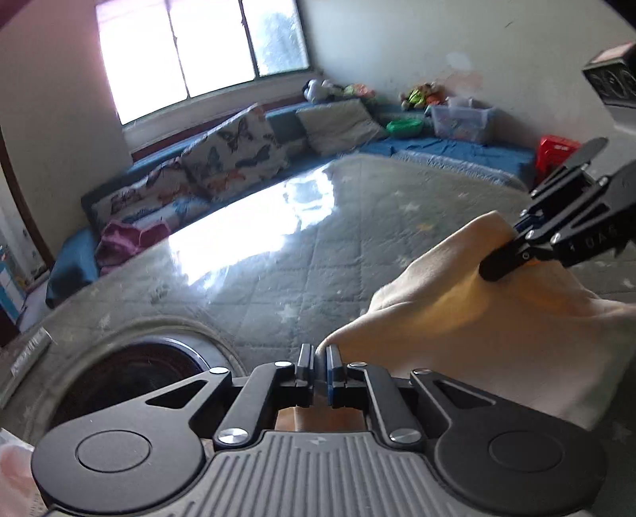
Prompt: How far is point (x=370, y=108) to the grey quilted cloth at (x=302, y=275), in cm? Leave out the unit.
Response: 237.4

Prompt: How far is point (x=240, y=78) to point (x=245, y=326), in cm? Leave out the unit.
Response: 288.0

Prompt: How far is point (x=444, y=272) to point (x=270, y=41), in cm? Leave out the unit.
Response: 318.2

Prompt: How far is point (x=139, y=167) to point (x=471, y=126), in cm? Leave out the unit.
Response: 207.7

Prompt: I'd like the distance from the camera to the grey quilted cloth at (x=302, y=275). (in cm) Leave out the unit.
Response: 29.9

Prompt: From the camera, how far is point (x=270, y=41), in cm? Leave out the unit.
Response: 221.3

